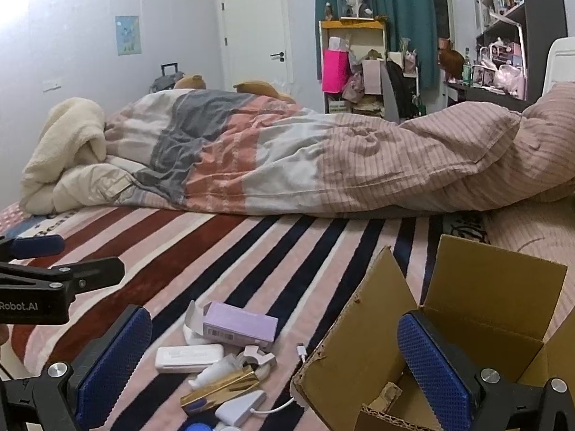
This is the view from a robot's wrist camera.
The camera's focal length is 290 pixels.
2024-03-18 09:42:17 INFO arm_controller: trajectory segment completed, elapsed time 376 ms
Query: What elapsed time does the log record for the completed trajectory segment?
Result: The log records an elapsed time of 376 ms.
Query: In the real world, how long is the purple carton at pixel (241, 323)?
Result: 3.5 inches
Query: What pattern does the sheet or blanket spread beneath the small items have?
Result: It has a pattern of stripes in dark blue, pink, white and reddish brown.
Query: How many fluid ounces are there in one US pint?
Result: 16 US fluid ounces
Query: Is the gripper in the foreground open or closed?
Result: The gripper is open, with its two blue-padded jaws held apart.
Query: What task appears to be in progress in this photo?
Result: It appears that small items on the bed are being packed into or unpacked from a cardboard box.
